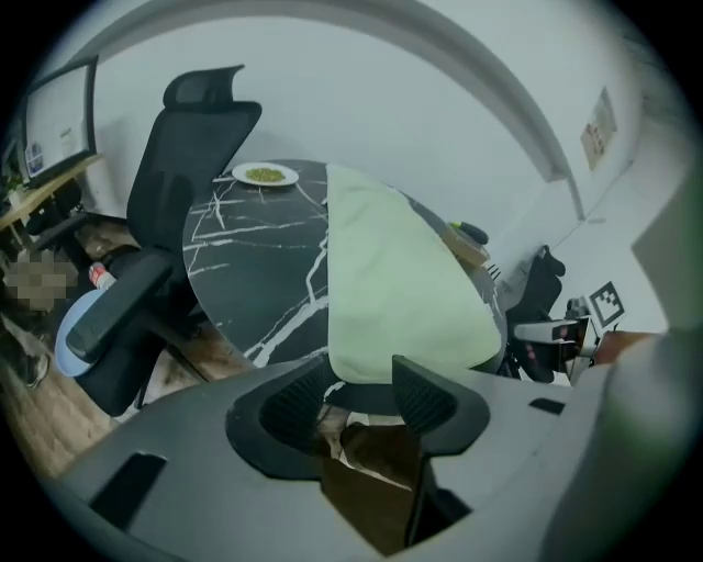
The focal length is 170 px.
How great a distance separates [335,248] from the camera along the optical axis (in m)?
0.236

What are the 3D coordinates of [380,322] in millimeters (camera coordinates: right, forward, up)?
(24, 147, -39)

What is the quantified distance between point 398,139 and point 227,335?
88.8 centimetres

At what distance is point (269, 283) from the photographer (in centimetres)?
16.7

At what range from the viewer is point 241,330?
12.5 centimetres

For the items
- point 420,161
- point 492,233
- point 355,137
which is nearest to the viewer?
point 355,137

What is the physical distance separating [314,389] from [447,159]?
0.996 m

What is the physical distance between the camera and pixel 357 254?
0.237 m

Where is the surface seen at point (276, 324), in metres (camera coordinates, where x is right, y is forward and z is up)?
(-0.072, 0.142, -0.041)

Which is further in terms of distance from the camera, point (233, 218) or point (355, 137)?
point (355, 137)

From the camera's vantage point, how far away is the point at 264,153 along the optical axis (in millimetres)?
604

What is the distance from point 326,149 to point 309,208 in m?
0.555

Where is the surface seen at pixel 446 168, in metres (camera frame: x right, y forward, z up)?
(0.468, 0.680, 0.565)

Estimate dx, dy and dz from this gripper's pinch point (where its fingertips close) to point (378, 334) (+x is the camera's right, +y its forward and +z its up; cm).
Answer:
(1.4, 3.1, 0.5)

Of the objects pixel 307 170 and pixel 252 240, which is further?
pixel 307 170

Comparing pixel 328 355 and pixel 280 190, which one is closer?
pixel 328 355

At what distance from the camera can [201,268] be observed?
0.143 metres

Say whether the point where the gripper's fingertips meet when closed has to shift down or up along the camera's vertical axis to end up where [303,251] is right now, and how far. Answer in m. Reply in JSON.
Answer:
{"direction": "up", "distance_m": 0.091}

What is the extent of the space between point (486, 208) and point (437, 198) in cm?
37.0

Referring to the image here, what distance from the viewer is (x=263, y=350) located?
0.123 metres

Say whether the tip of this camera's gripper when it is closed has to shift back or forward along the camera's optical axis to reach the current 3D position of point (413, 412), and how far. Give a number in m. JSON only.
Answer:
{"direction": "back", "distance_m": 0.042}

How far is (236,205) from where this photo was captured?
0.230 meters

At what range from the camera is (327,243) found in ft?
0.809

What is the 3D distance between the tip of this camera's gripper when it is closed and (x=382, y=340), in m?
0.033

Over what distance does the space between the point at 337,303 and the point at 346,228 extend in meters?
0.147

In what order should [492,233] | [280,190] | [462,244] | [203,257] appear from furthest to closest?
[492,233] → [462,244] → [280,190] → [203,257]

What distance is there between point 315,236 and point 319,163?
0.503 metres
